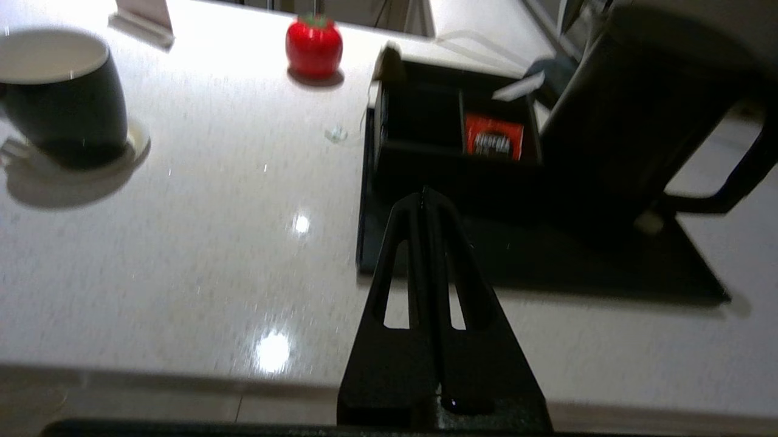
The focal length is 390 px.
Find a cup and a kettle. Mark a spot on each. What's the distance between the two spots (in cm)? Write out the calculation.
Cup: pixel (58, 98), depth ≈ 29.6 cm
Kettle: pixel (644, 109), depth ≈ 31.8 cm
Gap across the image ≈ 46.5 cm
Depth gap = 31.8 - 29.6 = 2.2 cm
Distance = √(gap across the image² + depth gap²) = √(46.5² + 2.2²) = 46.6 cm
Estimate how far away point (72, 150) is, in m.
0.334
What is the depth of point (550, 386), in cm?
29.0
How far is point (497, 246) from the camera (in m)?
0.369
